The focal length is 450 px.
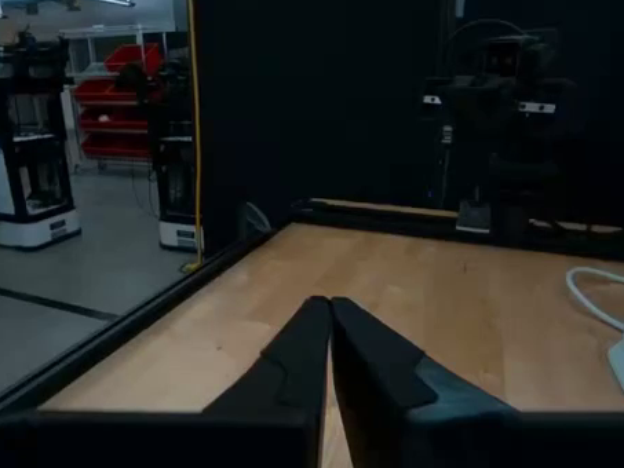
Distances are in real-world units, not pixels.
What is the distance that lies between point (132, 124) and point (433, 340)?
4.39 metres

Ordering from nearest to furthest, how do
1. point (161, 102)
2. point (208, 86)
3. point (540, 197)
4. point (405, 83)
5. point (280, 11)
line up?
point (540, 197)
point (405, 83)
point (280, 11)
point (208, 86)
point (161, 102)

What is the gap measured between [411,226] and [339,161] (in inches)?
23.19

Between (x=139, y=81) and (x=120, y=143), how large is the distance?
192.9 centimetres

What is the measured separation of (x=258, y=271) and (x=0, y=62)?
3027 mm

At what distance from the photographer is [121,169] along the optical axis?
207.50 inches

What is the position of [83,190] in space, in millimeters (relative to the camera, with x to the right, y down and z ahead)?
(-2393, -455, 4514)

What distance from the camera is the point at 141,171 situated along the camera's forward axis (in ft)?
16.14

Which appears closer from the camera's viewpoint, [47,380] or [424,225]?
[47,380]

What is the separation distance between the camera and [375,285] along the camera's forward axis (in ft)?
1.89

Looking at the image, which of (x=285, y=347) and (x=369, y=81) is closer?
(x=285, y=347)

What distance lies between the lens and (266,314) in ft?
1.65

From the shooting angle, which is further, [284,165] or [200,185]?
[200,185]

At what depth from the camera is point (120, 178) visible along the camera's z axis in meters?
4.96

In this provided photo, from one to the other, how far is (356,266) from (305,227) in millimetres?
185

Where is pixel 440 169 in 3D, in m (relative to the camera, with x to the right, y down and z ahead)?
(0.327, -0.164, 1.170)

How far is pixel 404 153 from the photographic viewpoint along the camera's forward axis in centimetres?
120.8

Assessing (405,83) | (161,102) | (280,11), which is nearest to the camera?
(405,83)

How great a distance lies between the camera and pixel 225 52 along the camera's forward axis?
1.43 metres

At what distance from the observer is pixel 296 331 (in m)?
0.09

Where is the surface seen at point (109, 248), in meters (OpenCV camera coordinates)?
(-1.414, 0.101, 3.023)

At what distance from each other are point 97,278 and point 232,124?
5.240 ft

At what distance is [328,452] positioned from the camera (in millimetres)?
315
